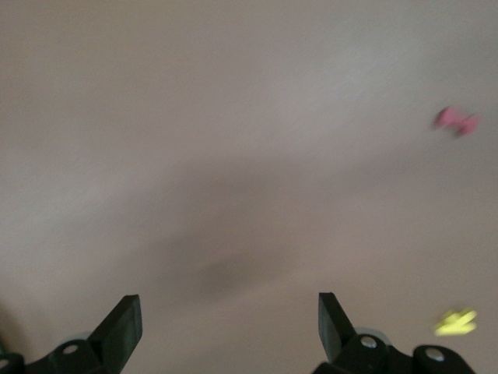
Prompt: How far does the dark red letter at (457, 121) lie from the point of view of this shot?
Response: Roughly 28.8 cm.

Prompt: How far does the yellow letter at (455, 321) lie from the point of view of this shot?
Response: Roughly 31.9 cm.

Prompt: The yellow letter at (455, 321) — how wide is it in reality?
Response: My estimate is 3.9 cm.

